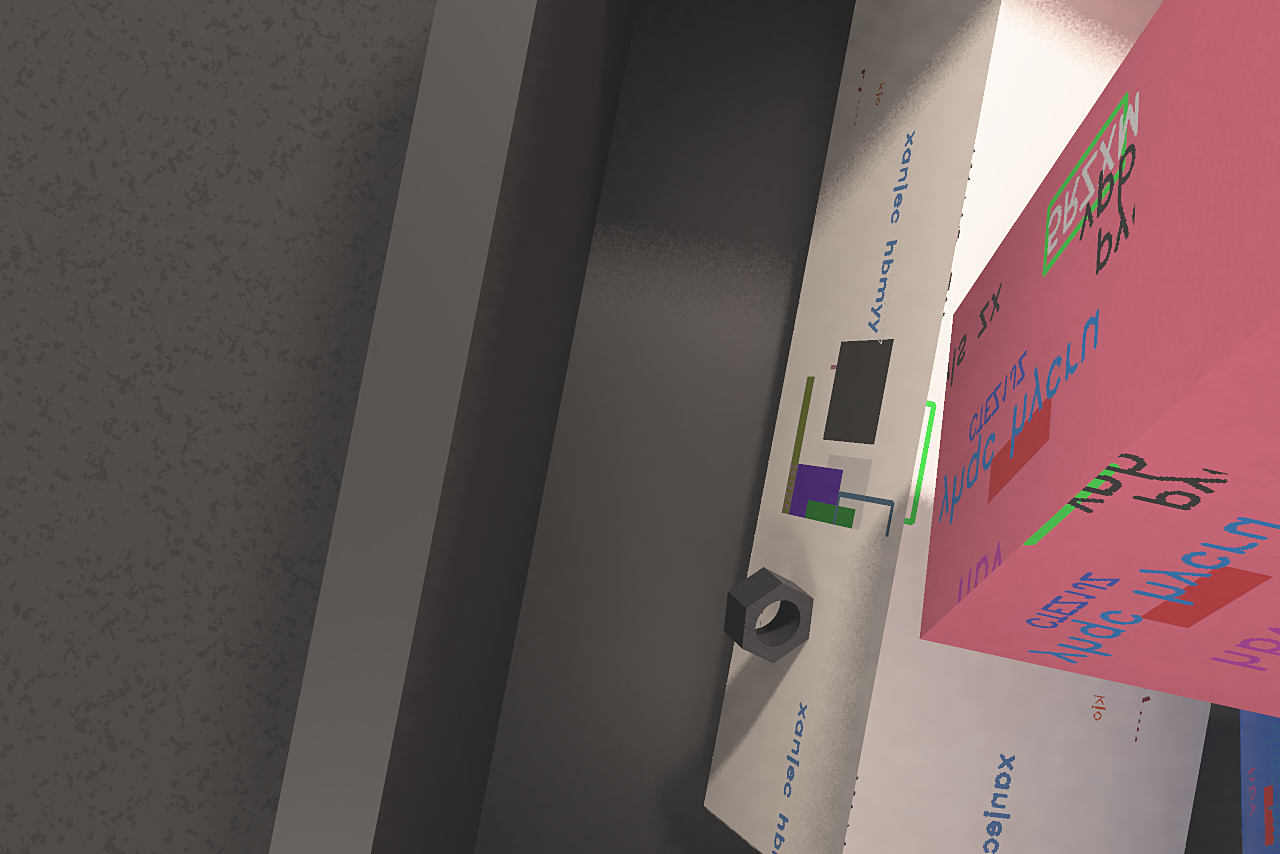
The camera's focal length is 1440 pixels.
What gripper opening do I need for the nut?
2.0 centimetres
